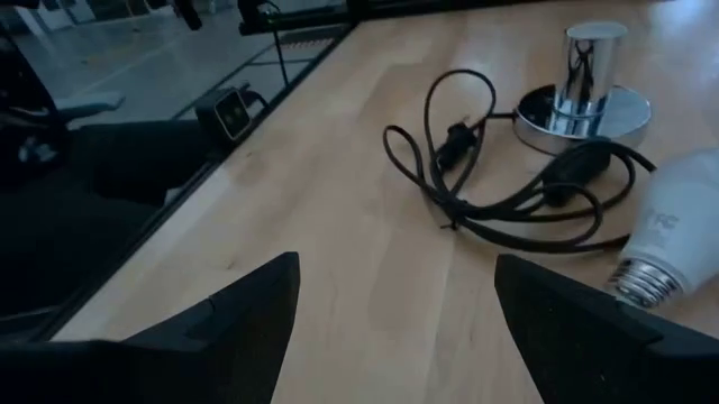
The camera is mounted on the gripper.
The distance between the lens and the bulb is sixteen centimetres.
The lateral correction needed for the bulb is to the right.
